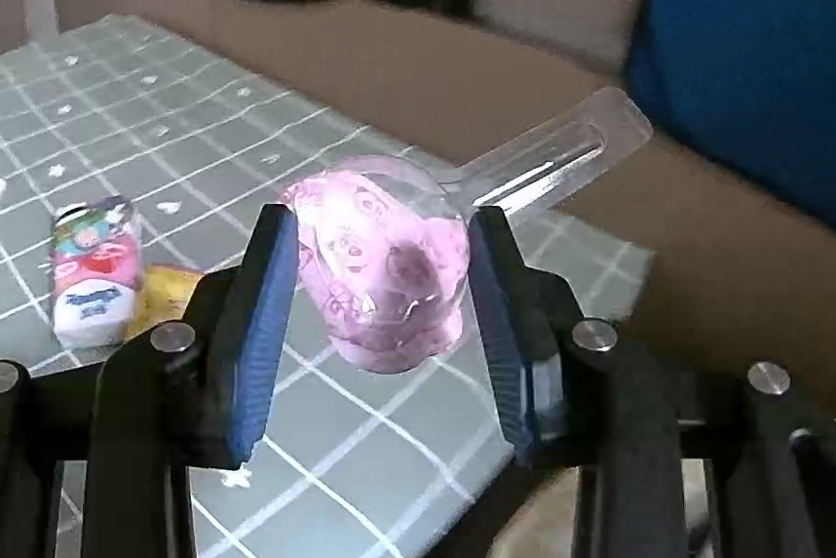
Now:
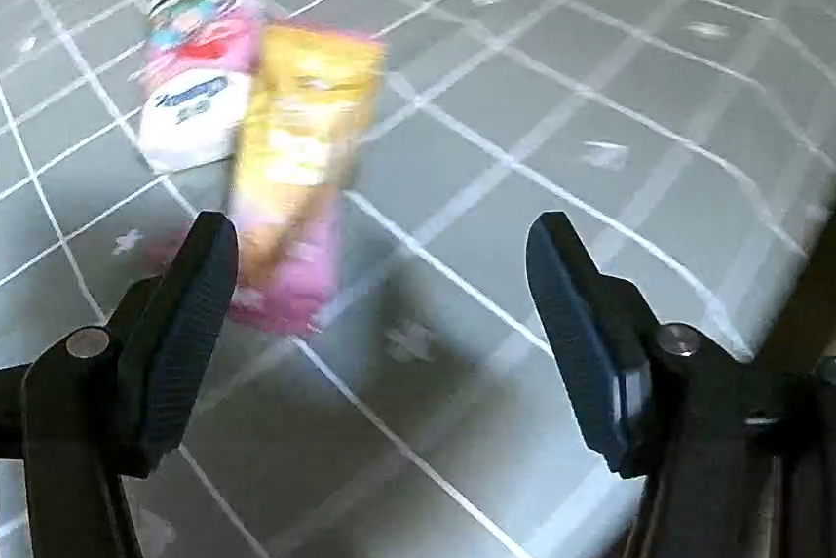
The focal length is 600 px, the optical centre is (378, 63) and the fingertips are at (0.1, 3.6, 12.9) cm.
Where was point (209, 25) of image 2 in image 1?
[103, 244]
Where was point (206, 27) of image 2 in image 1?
[101, 245]
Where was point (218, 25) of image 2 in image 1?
[110, 246]
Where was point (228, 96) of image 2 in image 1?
[118, 303]
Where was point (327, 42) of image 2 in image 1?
[188, 280]
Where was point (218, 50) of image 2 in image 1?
[110, 266]
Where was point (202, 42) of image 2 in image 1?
[98, 258]
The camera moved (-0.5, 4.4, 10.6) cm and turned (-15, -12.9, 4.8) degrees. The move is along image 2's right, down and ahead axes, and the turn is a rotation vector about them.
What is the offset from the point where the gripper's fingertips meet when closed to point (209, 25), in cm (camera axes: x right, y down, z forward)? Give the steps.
Same point in image 1: (103, 244)
Lens distortion: too large to triangulate
Depth ~ 25.8 cm
Right of the camera ~ -7.5 cm
Down from the camera ~ -1.7 cm
From the fingertips = (right, down, depth) - fingertips = (-7.5, -1.7, 25.8) - (0.1, 3.6, 12.9) = (-7.6, -5.3, 12.9) cm
Between the fingers? no
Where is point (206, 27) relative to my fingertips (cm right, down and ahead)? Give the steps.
Same point in image 1: (101, 245)
Lens distortion: too large to triangulate
Depth ~ 25.7 cm
Right of the camera ~ -7.6 cm
Down from the camera ~ -1.6 cm
From the fingertips = (right, down, depth) - fingertips = (-7.6, -1.6, 25.7) - (0.1, 3.6, 12.9) = (-7.7, -5.2, 12.8) cm
Between the fingers? no
